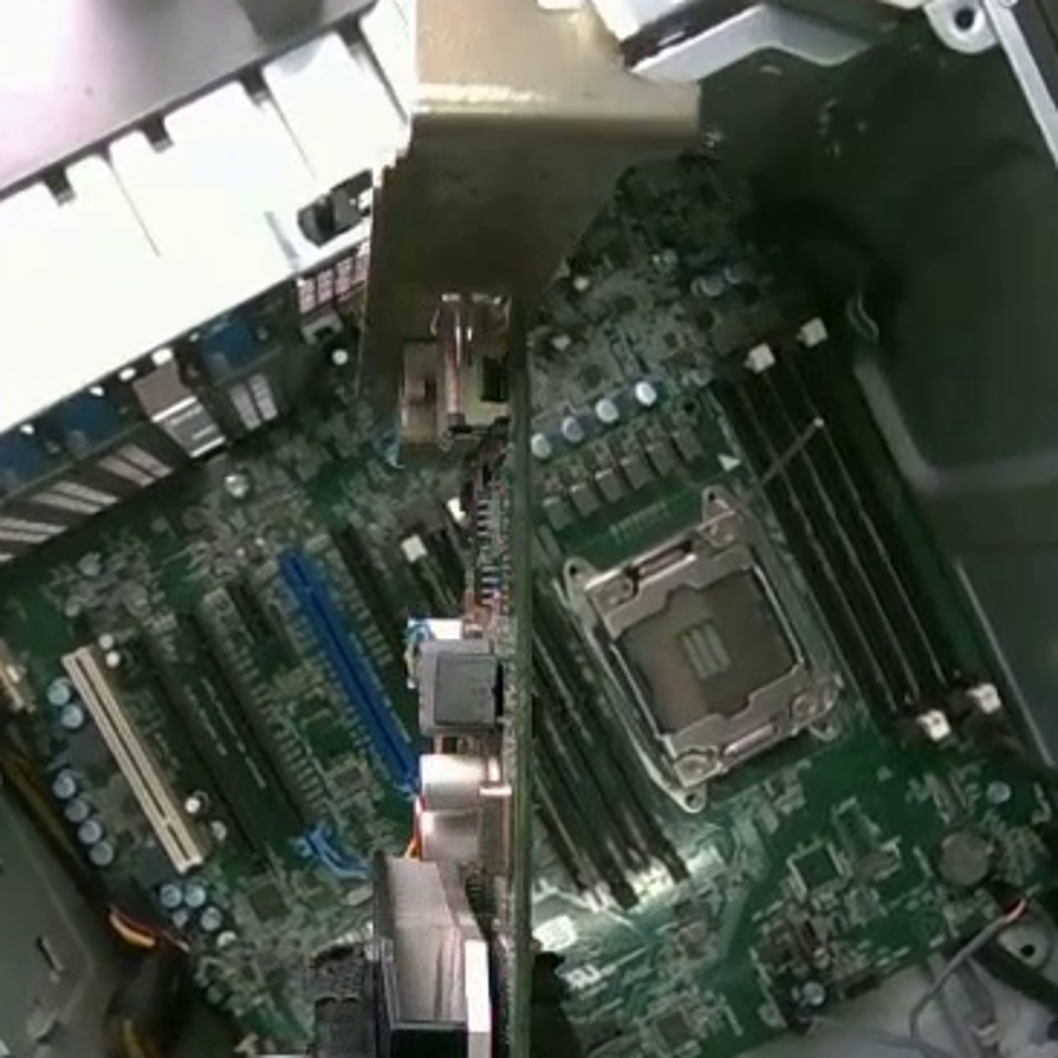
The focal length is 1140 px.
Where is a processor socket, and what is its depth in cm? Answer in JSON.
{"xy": [692, 637], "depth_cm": 40.7}
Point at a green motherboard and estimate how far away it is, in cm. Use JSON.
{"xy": [235, 614], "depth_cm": 40.3}
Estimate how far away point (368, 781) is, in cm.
40.9
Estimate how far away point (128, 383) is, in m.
0.290
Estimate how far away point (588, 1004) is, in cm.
41.7
